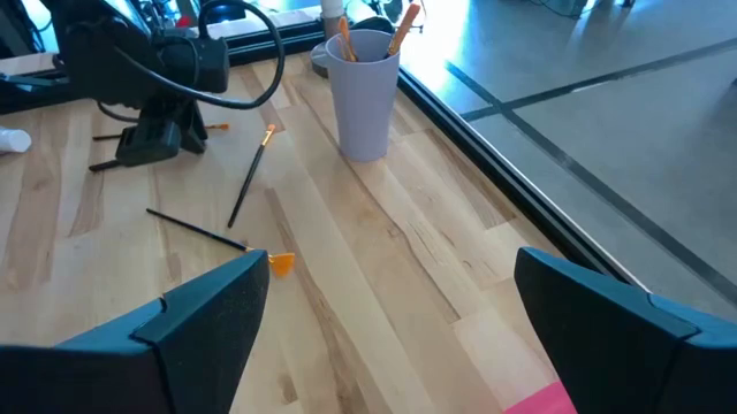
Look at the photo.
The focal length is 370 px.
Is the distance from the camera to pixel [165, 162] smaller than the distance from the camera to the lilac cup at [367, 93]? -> No
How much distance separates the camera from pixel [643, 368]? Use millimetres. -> Close to 65 millimetres.
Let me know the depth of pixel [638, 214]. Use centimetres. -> Depth: 151.7 centimetres.
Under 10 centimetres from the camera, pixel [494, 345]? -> No
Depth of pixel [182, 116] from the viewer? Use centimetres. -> About 39.2 centimetres from the camera.
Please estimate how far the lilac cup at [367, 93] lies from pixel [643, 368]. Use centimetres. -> That's roughly 34.3 centimetres.
